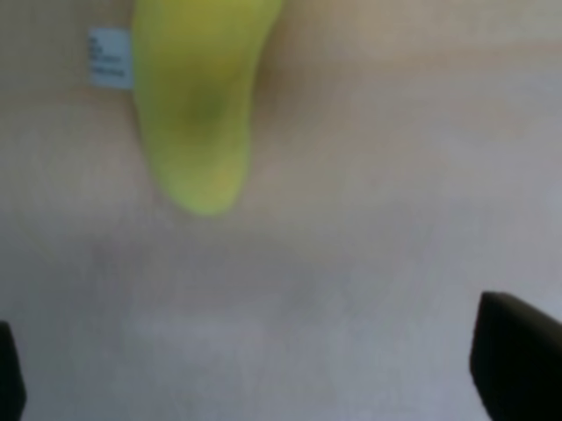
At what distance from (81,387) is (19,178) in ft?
0.37

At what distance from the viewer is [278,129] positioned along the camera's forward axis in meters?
0.22

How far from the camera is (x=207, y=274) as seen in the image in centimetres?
24.7

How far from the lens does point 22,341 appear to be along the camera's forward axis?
0.27 meters

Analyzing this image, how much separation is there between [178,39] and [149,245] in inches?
3.94

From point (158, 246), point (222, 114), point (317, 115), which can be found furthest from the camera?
point (158, 246)

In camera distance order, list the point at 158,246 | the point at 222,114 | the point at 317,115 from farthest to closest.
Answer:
the point at 158,246
the point at 317,115
the point at 222,114

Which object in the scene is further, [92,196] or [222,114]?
[92,196]

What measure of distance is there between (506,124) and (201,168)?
118 millimetres

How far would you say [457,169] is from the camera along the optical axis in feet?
0.71

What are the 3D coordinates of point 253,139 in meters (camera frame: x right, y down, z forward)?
(-0.014, -0.034, 0.222)

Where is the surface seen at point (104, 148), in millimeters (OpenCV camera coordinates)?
(-77, -31, 230)

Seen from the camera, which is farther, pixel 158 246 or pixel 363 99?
pixel 158 246

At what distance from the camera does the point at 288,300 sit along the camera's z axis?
24.8 centimetres

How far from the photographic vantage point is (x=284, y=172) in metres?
0.23

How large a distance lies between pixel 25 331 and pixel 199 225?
0.11m

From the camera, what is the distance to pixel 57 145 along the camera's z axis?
231 millimetres

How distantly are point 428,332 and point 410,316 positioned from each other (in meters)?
0.01

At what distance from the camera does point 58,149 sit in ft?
0.76

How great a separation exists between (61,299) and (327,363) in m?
0.13

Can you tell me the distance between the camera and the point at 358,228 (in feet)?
0.76

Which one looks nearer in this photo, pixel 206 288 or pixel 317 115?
pixel 317 115

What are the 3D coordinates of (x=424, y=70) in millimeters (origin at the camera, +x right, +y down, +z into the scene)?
(53, -57, 206)
